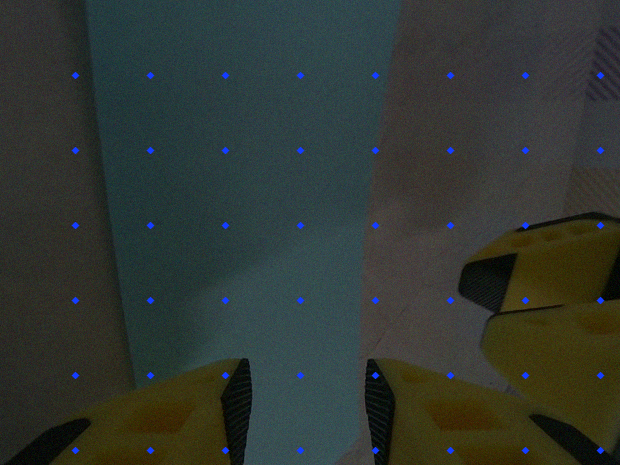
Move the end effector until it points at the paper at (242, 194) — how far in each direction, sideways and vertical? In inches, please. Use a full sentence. Lining up the fingers on the paper at (242, 194) means moving them 0.7 inches left and 1.4 inches up.
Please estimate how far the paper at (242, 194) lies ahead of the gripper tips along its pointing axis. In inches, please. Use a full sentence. Moving straight along its axis, the tool tip reaches the level of the paper at (242, 194) after 1.2 inches.
